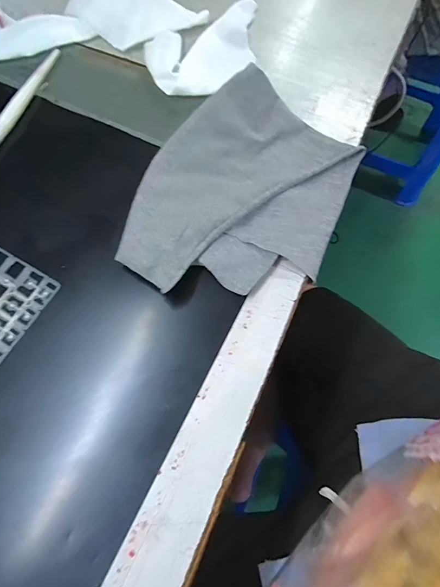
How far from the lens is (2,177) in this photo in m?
0.273

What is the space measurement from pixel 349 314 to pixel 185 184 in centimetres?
45.3

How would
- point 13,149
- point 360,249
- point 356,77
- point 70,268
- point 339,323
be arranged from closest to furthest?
1. point 70,268
2. point 13,149
3. point 356,77
4. point 339,323
5. point 360,249

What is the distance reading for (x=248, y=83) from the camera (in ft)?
0.851

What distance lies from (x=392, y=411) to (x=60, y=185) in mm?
549

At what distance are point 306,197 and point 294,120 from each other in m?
0.066

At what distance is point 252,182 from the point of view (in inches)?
10.36

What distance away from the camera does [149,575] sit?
187 mm

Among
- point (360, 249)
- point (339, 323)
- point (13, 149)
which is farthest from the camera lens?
point (360, 249)

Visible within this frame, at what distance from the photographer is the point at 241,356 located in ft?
0.745

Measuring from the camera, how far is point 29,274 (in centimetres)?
24.6

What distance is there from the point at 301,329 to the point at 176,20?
486 millimetres

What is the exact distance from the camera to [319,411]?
59.0cm

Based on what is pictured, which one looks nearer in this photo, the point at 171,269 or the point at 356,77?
the point at 171,269

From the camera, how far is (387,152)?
1292 mm

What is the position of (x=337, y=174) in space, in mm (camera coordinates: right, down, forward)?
(93, -94, 276)

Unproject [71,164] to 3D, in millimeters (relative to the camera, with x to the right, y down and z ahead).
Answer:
(-121, -105, 284)

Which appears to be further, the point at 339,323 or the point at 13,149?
the point at 339,323

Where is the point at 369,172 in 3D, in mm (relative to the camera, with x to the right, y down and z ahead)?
(524, -421, 1225)

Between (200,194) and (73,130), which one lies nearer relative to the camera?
(200,194)

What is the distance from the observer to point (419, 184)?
1.221 m

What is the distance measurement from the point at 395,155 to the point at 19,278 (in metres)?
1.411

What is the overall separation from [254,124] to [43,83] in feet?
0.640
